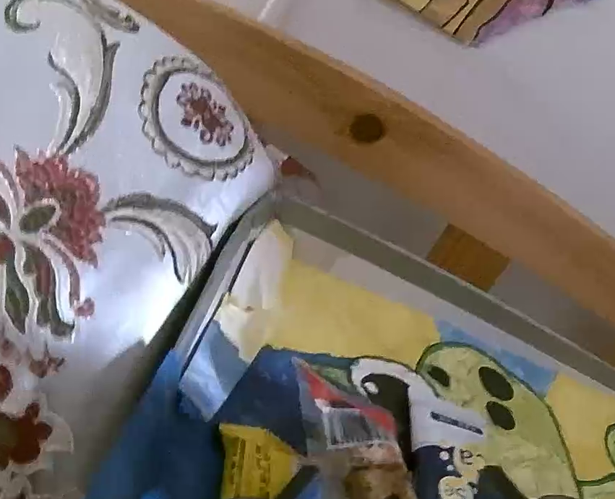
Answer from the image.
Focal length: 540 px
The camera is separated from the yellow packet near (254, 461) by 16.9 cm.
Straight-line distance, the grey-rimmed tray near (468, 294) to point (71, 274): 22.1 cm.
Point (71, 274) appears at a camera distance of 15.4 cm.
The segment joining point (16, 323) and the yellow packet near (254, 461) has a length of 9.0 cm.
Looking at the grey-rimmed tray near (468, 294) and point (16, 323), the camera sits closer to point (16, 323).
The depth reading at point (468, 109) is 38.1 cm.
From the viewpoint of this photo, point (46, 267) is 14.8 cm away.
